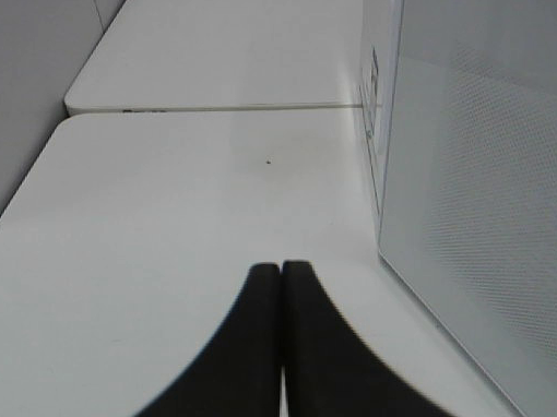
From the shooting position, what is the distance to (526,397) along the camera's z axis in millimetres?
325

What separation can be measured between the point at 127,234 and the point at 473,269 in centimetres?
29.5

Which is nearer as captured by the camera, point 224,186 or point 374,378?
point 374,378

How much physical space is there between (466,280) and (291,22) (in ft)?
1.860

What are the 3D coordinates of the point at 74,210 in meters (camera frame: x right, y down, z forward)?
(-0.191, 0.001, 0.510)

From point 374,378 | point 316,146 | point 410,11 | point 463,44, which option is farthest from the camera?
point 316,146

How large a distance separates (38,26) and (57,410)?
17.06 inches

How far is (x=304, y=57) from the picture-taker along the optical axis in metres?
0.708

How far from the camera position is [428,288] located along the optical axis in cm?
38.1

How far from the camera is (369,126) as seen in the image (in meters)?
0.515

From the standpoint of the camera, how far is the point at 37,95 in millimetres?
602

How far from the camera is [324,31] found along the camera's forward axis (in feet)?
2.501

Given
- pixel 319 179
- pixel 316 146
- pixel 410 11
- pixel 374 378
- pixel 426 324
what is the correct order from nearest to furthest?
pixel 374 378, pixel 410 11, pixel 426 324, pixel 319 179, pixel 316 146

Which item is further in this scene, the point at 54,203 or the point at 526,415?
the point at 54,203

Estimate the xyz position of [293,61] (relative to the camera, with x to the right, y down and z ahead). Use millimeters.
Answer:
(19, -194, 702)

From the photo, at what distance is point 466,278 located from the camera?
13.09 inches

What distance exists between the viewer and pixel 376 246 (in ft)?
1.470

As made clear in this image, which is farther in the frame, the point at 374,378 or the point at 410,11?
the point at 410,11

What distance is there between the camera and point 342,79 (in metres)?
0.660

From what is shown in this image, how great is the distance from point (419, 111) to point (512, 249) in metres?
0.093

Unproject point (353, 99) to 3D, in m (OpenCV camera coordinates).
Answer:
(0.087, -0.126, 0.620)

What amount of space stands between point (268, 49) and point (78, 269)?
1.361ft

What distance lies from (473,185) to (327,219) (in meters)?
0.191
